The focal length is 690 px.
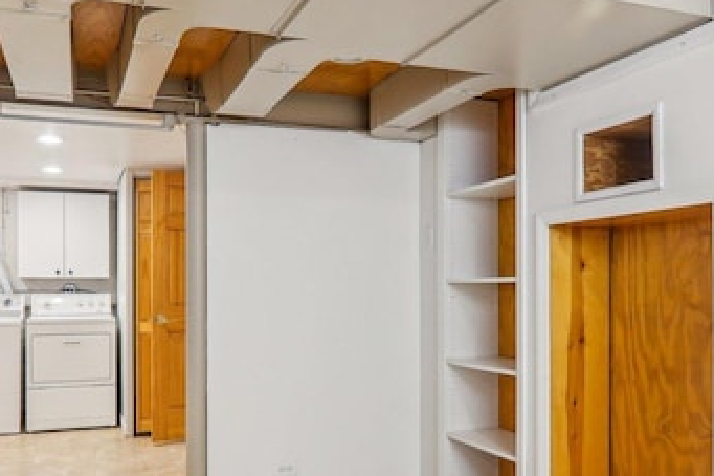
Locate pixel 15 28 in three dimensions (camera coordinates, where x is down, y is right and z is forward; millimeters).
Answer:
(-686, -1132, 2325)

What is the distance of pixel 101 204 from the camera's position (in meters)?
6.91

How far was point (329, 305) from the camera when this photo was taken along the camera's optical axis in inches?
150

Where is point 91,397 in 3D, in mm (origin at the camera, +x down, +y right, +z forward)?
(1462, -2441, 6129)

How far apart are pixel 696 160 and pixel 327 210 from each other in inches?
78.2

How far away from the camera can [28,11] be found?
219 cm

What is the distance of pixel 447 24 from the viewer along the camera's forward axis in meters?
2.35

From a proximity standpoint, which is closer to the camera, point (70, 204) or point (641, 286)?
point (641, 286)

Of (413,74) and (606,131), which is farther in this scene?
(413,74)

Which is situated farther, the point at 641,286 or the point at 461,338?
the point at 461,338

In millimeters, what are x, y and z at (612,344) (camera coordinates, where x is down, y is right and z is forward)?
(492, 1158, 3150)

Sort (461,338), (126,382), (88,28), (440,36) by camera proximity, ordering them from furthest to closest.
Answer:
(126,382), (461,338), (88,28), (440,36)

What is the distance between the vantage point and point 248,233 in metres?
3.68

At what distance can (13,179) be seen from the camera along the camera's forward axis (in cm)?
641

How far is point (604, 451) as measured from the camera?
10.2ft

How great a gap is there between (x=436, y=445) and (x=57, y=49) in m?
2.68

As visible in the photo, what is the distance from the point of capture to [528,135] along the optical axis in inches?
124

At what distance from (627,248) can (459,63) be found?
1.14m

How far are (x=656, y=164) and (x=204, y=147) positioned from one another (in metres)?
2.18

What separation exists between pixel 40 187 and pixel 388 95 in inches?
178

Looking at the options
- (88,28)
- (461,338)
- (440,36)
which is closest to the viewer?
(440,36)

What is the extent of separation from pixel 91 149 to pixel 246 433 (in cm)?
268

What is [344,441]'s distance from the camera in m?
3.78
